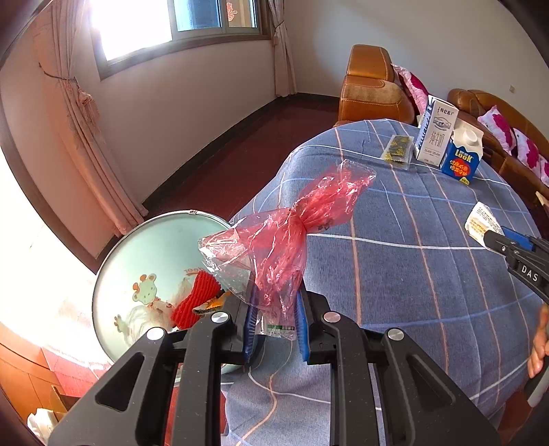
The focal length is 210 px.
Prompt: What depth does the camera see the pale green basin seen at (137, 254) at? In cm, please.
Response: 26.7cm

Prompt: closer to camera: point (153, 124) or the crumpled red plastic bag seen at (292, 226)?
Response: the crumpled red plastic bag seen at (292, 226)

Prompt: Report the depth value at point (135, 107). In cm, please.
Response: 80.3cm

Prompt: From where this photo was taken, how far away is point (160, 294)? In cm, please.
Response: 32.3cm

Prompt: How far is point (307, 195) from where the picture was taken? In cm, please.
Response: 12.0cm

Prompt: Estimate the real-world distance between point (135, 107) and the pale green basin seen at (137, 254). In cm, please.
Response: 100.0cm

